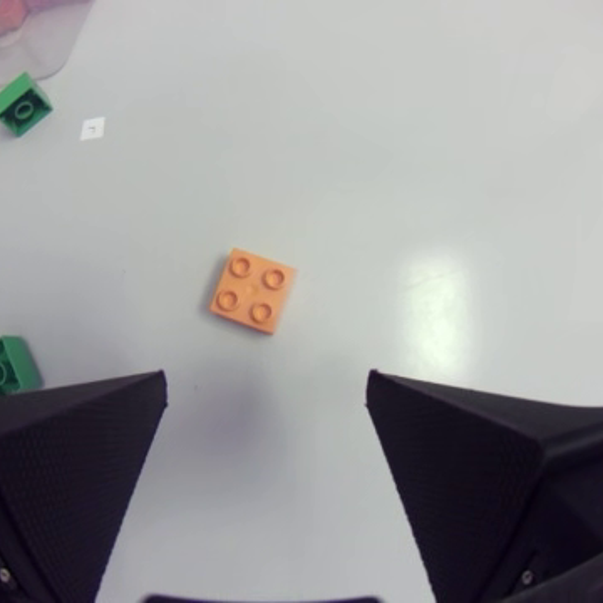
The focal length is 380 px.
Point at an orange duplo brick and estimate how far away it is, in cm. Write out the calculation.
Location: (255, 278)
Endpoints: (219, 278), (284, 302)
Size in pixels = sqrt((284 - 219)^2 + (302 - 278)^2) = 69 px
Physical size ≈ 3.1 cm
Distance from the camera = focal length * physical size / size in pixels = 380 * 3.1 / 69 = 17.1 cm
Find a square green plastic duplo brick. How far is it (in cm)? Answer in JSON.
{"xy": [20, 103], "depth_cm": 18.8}
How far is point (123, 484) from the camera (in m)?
0.081
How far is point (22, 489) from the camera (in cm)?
4.5
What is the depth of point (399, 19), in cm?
21.5
